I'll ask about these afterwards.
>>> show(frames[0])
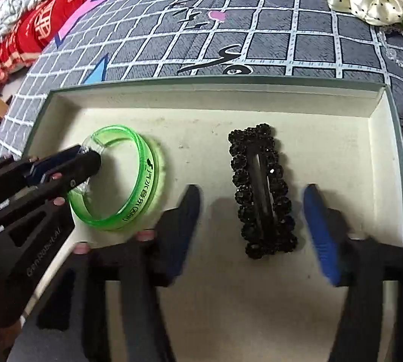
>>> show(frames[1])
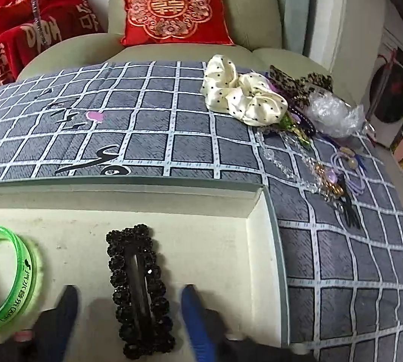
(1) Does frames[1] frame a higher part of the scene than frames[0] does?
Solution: Yes.
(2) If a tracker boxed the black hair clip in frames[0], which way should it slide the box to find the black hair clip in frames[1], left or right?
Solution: Left.
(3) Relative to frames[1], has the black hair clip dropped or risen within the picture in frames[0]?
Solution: Risen.
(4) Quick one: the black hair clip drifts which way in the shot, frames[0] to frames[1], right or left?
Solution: Left.
